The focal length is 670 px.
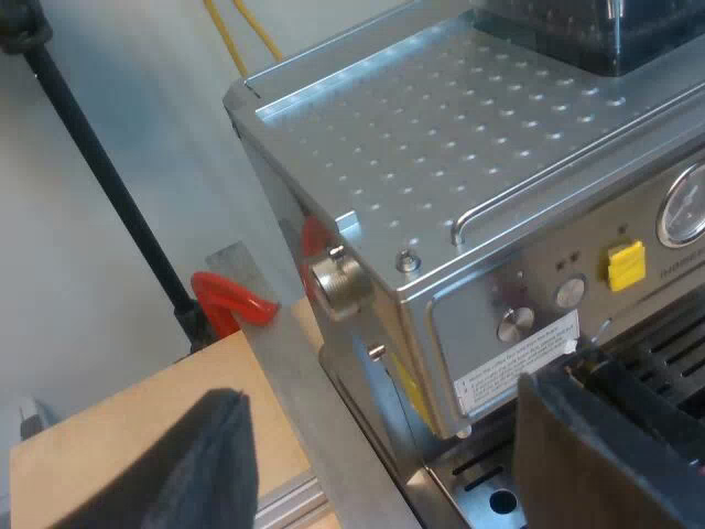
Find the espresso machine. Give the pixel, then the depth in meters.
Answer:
(463, 165), 0.309 meters

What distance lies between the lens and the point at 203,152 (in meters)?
1.07

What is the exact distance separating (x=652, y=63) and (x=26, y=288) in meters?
0.99

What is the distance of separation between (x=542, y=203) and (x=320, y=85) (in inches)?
7.04

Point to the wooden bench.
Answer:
(131, 440)

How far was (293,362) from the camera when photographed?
0.63 m

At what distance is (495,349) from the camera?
29.8 cm

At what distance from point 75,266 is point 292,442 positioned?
0.61 m

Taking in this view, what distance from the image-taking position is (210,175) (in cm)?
109.7

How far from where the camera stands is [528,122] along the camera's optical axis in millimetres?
322

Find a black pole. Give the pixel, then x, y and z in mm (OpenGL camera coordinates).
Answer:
(99, 177), at (-316, 125, -812)

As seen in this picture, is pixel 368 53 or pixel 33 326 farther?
pixel 33 326

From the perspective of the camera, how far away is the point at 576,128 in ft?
0.99

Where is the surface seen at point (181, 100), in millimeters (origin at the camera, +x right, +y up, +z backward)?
(-273, 273, -1018)

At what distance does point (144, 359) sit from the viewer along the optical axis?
1.21 m

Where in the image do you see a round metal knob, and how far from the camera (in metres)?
(339,284), 0.336 metres

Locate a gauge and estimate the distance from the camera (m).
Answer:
(690, 204), 0.309 m

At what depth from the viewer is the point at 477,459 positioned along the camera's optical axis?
49.8cm

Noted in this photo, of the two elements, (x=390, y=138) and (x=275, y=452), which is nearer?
(x=390, y=138)

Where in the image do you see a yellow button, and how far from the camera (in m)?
(626, 265), 0.306 m

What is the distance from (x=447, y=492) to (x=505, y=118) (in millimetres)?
279

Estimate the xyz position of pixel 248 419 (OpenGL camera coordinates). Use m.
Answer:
(-0.020, -0.024, -0.118)

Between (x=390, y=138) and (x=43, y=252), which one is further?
(x=43, y=252)
